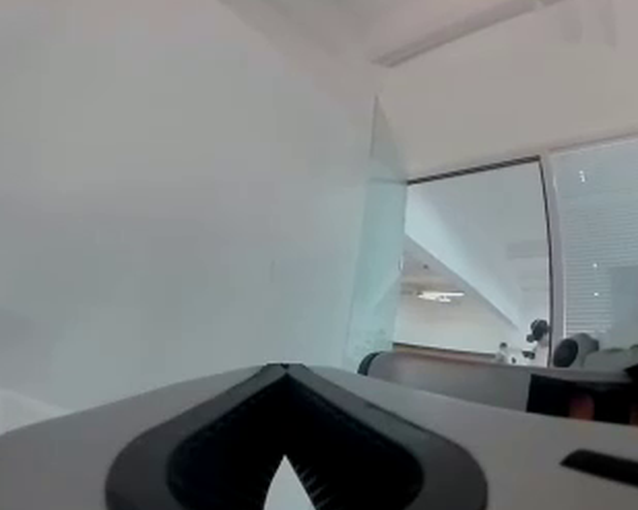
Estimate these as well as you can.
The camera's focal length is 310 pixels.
Hey, which is nearer the camera, the spot at (234, 40) or the spot at (343, 112)?

the spot at (234, 40)

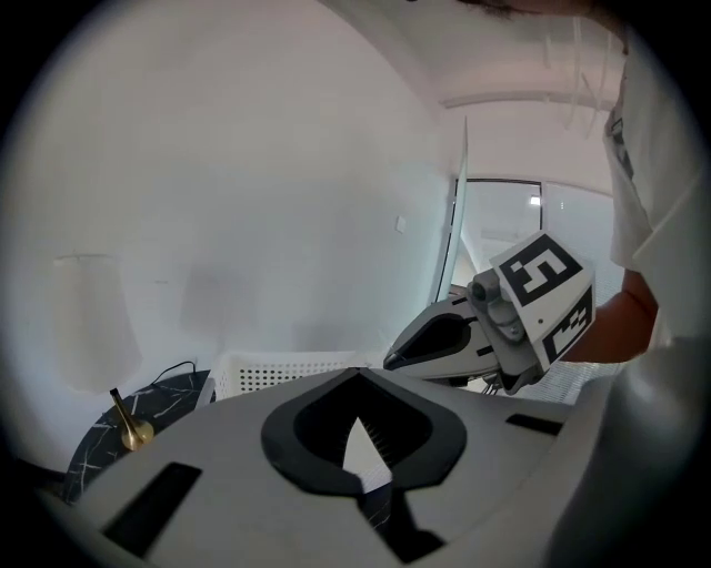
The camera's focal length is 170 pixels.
Hey, which is nearer the camera, the spot at (454, 361) or the spot at (214, 343)?

the spot at (454, 361)

